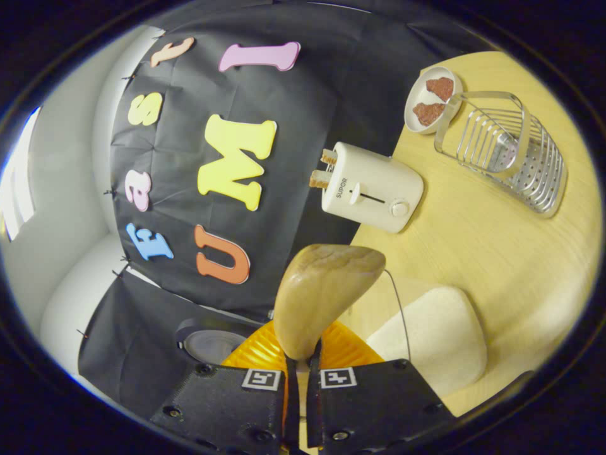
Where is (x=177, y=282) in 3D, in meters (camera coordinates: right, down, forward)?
(-0.774, 0.378, 1.037)

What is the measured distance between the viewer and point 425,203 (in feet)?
1.019

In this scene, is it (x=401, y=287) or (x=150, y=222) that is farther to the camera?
(x=150, y=222)

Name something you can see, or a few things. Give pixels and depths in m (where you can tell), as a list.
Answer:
- table [499, 246]
- white toaster [372, 189]: 0.303 m
- wooden spoon [322, 287]: 0.078 m
- small white dish [431, 98]
- wire chopstick holder [508, 151]

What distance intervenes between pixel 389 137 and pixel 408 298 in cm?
52.2

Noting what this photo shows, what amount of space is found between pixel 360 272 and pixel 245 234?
797mm

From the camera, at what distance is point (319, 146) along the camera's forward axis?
588mm

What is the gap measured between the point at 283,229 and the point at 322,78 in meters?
0.618

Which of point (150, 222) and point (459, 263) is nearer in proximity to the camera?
point (459, 263)

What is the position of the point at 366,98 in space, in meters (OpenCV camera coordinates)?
(0.195, -0.446, 0.480)

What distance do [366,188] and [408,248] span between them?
142 millimetres

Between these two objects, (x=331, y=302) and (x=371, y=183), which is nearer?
(x=331, y=302)

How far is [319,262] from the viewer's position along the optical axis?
0.080m

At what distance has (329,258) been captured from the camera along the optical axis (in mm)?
82

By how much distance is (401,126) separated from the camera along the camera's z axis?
0.505 metres

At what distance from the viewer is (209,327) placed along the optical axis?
39.9cm

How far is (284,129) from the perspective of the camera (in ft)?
1.913

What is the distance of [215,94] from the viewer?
553 millimetres
